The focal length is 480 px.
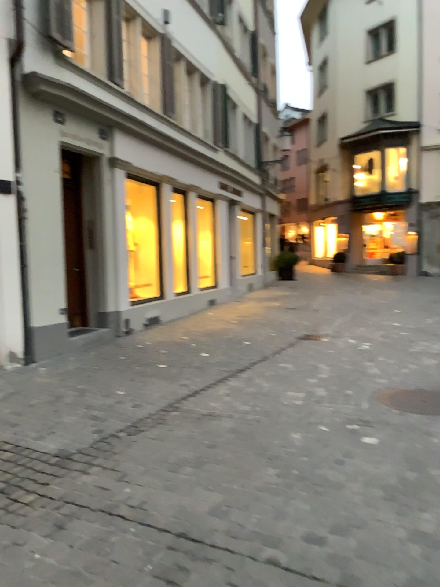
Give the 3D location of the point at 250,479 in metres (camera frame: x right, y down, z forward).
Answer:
(0.17, 1.08, 2.71)

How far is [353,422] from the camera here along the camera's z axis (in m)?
3.53

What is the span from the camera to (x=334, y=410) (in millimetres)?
3791

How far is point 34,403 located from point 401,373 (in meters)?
3.42

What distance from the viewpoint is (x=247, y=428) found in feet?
11.5

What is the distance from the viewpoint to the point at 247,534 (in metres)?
2.21

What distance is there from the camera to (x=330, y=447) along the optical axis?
3.11 metres

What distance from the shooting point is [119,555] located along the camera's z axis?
6.81 feet

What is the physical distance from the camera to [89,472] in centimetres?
291

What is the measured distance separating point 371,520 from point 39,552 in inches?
59.7

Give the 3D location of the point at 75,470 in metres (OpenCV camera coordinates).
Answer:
(-0.87, 1.11, 2.95)

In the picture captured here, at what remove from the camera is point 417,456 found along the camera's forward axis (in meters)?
2.96

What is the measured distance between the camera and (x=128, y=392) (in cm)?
456

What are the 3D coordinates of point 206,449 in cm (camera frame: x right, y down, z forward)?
(-8, 106, 316)

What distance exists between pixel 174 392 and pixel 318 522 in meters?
2.43
